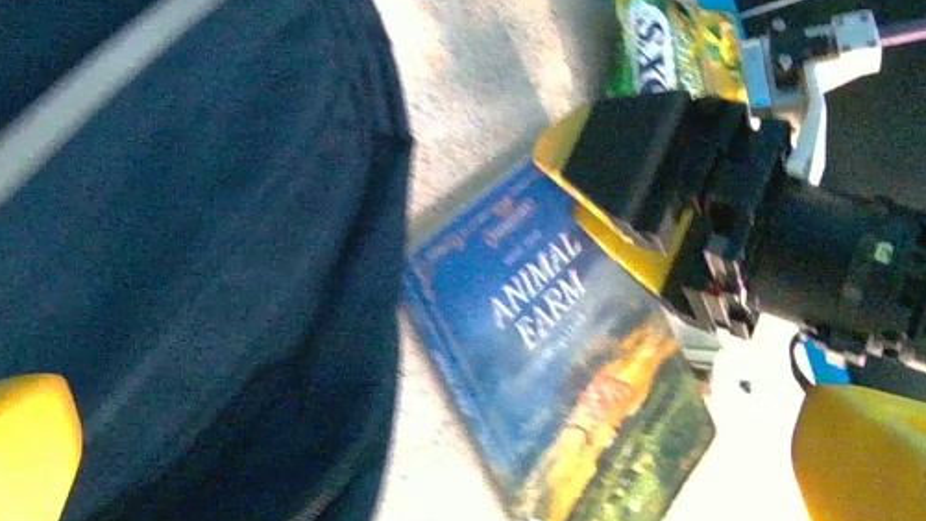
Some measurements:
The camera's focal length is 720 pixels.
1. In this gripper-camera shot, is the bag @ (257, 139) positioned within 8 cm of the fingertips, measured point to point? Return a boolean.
false
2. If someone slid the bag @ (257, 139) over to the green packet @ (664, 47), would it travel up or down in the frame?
up
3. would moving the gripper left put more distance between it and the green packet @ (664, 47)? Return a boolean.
true
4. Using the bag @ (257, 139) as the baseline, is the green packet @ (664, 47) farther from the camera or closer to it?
farther
